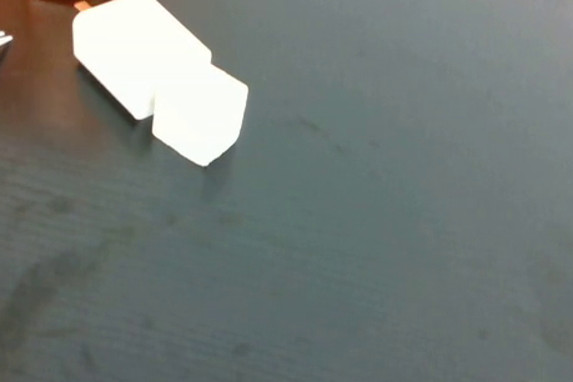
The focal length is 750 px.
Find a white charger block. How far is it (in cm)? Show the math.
Location: (132, 44)
Opposite edges: (100, 80), (169, 14)
Size in the image = √((169 - 100)² + (80 - 14)²) = 95 px
True size ≈ 4.7 cm
Distance = focal length · true size / size in the image = 750 · 4.7 / 95 = 37.1 cm
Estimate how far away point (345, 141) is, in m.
0.381
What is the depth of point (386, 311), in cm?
32.3
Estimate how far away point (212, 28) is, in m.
0.415
